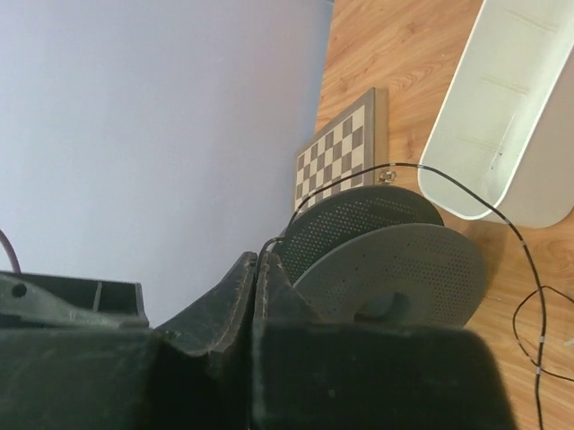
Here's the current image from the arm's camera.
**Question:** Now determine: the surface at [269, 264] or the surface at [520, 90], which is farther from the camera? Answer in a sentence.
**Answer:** The surface at [520, 90] is farther.

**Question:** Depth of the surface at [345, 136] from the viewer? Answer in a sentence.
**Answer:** It's 63.1 cm away.

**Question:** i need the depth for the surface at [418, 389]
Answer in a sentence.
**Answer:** It's about 3.1 cm away.

